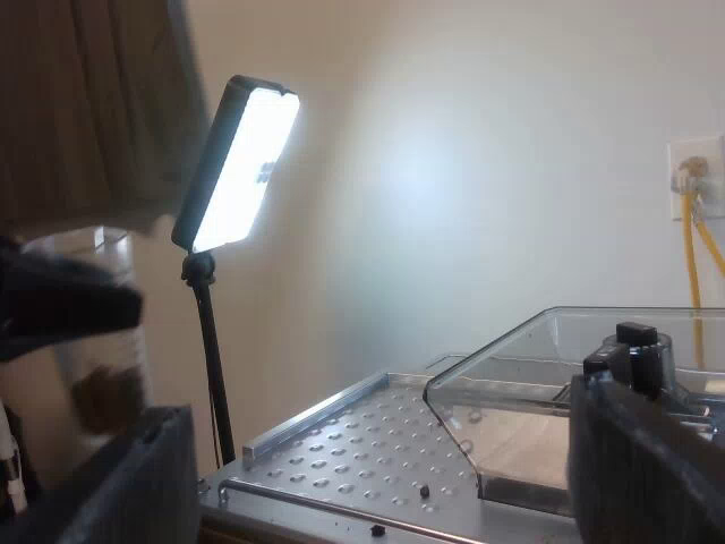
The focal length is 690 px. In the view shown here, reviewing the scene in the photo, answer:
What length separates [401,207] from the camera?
1405 millimetres

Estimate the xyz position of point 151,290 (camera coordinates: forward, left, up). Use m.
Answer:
(2.070, 0.660, -0.017)

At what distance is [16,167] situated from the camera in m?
2.407

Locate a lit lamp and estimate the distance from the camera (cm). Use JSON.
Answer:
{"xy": [239, 159], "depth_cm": 112.8}

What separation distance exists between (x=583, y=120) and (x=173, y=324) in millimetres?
1344

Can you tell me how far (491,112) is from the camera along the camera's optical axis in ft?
4.055

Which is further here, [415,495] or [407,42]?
[407,42]

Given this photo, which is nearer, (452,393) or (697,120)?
(452,393)

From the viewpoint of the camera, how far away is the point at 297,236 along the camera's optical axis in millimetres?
1616

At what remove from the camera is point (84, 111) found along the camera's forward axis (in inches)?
81.28

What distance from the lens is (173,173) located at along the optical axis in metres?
1.851

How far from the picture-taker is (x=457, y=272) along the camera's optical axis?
134.2cm

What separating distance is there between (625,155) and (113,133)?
57.63 inches

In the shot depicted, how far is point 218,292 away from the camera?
184.1 cm

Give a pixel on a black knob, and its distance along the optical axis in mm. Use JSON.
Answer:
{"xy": [634, 337], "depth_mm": 357}

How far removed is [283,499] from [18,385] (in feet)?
8.799

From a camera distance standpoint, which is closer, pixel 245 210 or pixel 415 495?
pixel 415 495

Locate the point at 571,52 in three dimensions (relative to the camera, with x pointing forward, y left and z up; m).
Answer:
(1.122, -0.320, 0.374)

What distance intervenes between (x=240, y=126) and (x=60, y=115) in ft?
4.428
